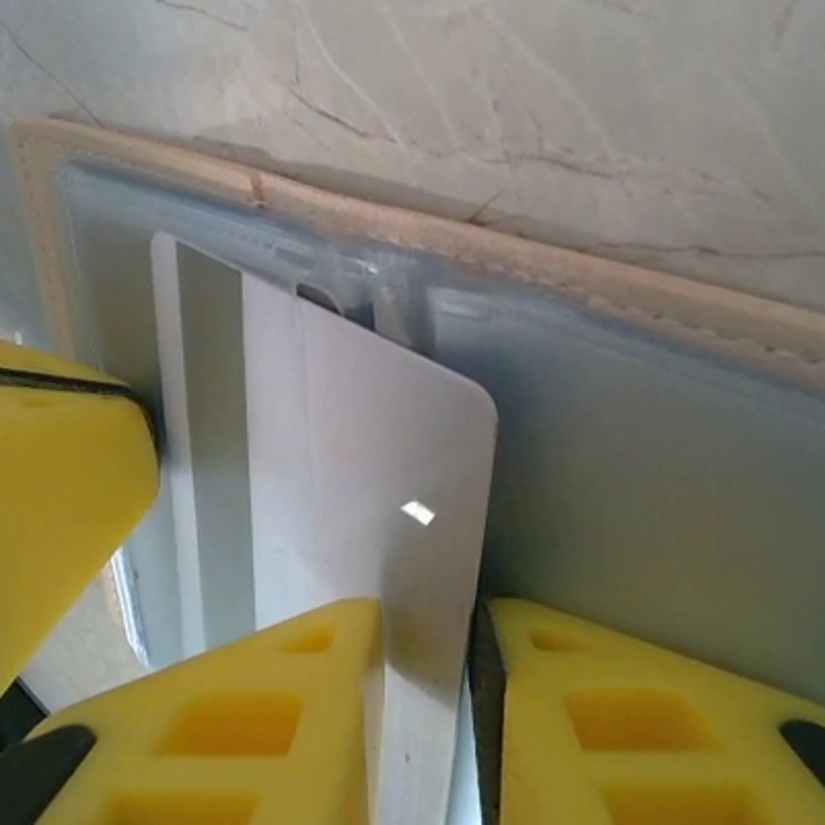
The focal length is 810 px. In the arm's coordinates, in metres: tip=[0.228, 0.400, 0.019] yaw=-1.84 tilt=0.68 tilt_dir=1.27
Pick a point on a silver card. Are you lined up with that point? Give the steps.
Silver card: pixel (367, 476)
Spot straight below the gripper: (431, 638)
Offset right in the image ≈ -0.010 m
Offset up in the image ≈ 0.017 m
Image right, in the arm's axes = (cos(yaw), sin(yaw)) = (cos(-1.84), sin(-1.84)) = (-0.266, -0.964)
Image up, in the arm's axes = (-sin(yaw), cos(yaw)) = (0.964, -0.266)
Move = offset right × image right + offset up × image up = -0.010 × (-0.266, -0.964) + 0.017 × (0.964, -0.266) = (0.019, 0.005) m
New position = tip + move = (0.228, 0.400) + (0.019, 0.005) = (0.247, 0.405) m
Distance to move = √(0.019² + 0.005²) = 0.01965 m
Lined up (within 0.02 m)? 0.01965 < 0.02, so yes
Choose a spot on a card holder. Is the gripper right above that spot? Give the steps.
Card holder: pixel (758, 517)
Spot straight below the gripper: (431, 638)
Offset right in the image ≈ 0.030 m
Offset up in the image ≈ 0.027 m
Image right, in the arm's axes = (cos(yaw), sin(yaw)) = (cos(-1.84), sin(-1.84)) = (-0.266, -0.964)
Image up, in the arm's axes = (-sin(yaw), cos(yaw)) = (0.964, -0.266)
Move = offset right × image right + offset up × image up = 0.030 × (-0.266, -0.964) + 0.027 × (0.964, -0.266) = (0.018, -0.036) m
New position = tip + move = (0.228, 0.400) + (0.018, -0.036) = (0.246, 0.364) m
Distance to move = √(0.018² + (-0.036)²) = 0.040 m
Lined up (within 0.02 m)? 0.040 ≥ 0.02, so no
